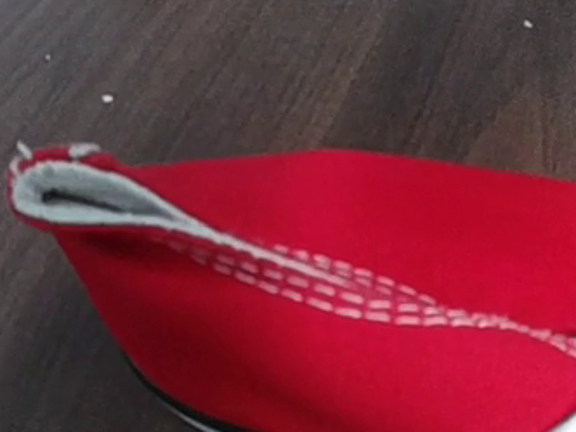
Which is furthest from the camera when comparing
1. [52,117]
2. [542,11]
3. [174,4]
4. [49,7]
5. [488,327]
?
[49,7]

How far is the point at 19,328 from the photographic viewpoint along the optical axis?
15.9 cm

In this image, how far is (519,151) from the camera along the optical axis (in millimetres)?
157

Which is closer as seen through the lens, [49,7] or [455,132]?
[455,132]

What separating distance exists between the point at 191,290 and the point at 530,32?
15.8cm

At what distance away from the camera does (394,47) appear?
19.0cm

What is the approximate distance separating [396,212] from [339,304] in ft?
0.116

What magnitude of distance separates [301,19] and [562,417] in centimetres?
17.4

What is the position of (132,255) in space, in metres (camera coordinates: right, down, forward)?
(-0.024, 0.006, 0.088)

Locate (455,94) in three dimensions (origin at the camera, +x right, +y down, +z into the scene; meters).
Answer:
(0.051, -0.038, 0.173)

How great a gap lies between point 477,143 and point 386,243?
7.2cm

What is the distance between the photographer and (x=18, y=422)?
0.466 feet

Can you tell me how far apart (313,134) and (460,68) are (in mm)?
53

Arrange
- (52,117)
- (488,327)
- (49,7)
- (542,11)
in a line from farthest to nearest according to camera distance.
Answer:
(49,7) → (52,117) → (542,11) → (488,327)

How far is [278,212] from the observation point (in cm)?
10.5

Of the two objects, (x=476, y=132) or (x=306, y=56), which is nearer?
(x=476, y=132)

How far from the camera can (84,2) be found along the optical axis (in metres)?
0.255

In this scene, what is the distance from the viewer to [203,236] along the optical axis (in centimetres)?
8.4

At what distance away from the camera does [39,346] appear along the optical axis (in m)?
0.154

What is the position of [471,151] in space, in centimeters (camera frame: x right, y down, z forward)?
(5.1, -1.9, 16.0)

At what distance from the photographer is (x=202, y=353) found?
0.292ft

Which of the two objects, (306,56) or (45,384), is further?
(306,56)

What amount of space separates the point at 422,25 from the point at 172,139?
9.4 centimetres
